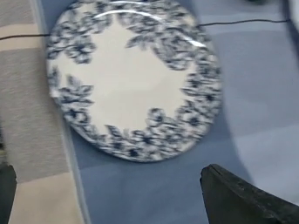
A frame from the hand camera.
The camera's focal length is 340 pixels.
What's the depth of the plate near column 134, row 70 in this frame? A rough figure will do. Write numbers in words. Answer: Sixteen inches.
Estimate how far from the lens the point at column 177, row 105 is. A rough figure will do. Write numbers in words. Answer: Seventeen inches.
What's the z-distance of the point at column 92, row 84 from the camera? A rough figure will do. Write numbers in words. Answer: Fifteen inches.
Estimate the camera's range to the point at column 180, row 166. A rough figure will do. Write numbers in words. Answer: Sixteen inches.
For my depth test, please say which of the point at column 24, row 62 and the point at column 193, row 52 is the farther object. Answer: The point at column 193, row 52.
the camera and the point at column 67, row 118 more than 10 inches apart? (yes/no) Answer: Yes.
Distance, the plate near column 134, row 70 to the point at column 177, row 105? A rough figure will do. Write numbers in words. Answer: Three inches.
